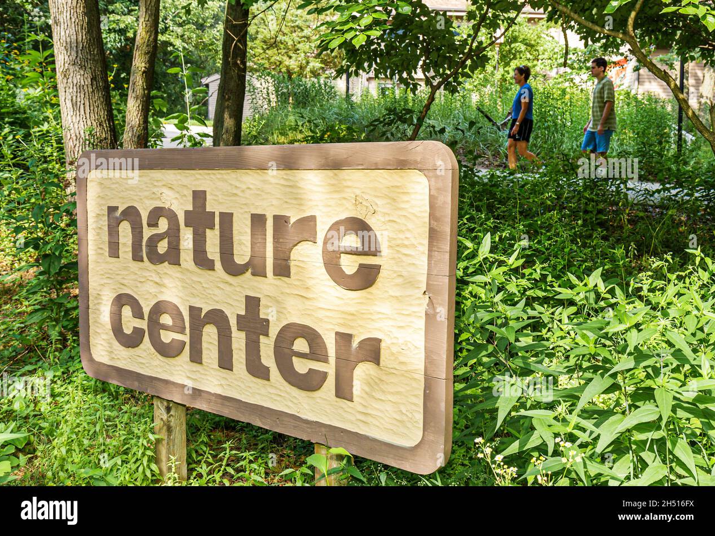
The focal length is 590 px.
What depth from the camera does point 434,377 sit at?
1866 millimetres

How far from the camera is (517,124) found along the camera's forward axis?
28.3ft

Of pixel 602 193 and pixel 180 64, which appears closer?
pixel 602 193

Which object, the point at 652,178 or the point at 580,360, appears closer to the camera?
the point at 580,360

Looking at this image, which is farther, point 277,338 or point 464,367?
point 464,367

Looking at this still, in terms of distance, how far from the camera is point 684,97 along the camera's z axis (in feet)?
14.5

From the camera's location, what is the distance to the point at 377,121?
239 inches

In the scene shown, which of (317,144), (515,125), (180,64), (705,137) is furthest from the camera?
(180,64)

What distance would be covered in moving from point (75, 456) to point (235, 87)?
5057 mm

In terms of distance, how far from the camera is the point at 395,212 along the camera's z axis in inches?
74.9

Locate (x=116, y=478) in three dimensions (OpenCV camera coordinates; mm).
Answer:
(-1146, 1001, 2792)

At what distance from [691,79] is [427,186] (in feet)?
89.8

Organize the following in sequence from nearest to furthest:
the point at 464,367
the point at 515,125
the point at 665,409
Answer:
1. the point at 665,409
2. the point at 464,367
3. the point at 515,125

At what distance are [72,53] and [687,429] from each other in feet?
16.9

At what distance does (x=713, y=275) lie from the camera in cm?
482

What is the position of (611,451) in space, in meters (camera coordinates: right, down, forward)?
(0.87, 0.63, 2.02)

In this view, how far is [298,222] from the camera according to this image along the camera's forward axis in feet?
7.11

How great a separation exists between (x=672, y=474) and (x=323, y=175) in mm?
1505

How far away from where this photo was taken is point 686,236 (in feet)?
18.8

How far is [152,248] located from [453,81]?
4.68m

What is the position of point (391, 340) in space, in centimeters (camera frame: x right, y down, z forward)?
(11, 24, 195)

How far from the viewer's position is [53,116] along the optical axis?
251 inches

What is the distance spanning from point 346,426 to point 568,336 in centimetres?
125
